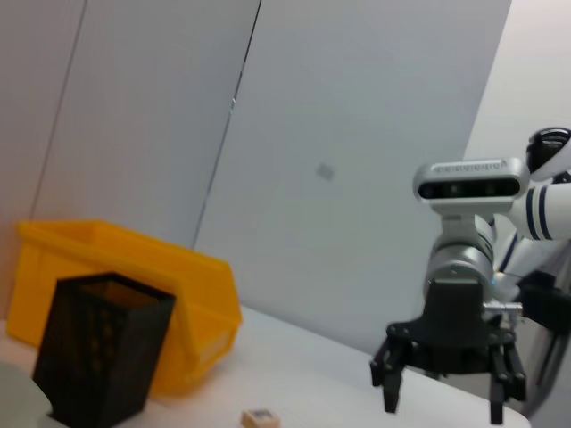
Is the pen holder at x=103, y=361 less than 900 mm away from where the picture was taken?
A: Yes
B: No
A
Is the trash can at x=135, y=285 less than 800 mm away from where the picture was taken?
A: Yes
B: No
A
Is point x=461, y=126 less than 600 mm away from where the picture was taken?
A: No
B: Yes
A
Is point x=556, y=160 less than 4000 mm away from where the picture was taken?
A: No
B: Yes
B
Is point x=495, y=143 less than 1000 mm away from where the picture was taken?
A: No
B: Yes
A
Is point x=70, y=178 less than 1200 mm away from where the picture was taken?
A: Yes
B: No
A
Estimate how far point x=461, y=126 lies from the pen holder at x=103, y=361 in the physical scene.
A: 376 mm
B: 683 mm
B
